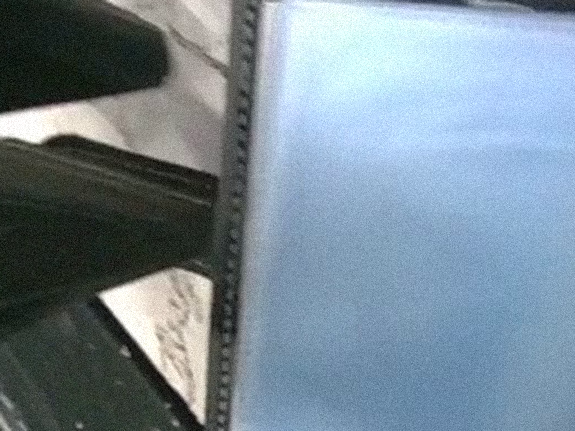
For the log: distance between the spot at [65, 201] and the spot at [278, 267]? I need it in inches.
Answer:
Around 1.5 inches.
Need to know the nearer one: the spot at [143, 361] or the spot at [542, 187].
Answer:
The spot at [542, 187].
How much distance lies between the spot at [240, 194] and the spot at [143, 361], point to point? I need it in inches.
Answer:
Around 4.1 inches.
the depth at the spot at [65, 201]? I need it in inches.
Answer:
Around 6.0 inches.
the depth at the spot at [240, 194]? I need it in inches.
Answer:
Around 6.5 inches.
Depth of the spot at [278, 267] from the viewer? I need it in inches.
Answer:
Around 6.5 inches.
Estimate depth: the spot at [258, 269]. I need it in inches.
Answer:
Around 6.5 inches.
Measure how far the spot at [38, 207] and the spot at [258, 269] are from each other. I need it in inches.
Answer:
Around 1.5 inches.
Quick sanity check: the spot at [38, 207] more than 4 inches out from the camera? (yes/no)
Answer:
Yes.
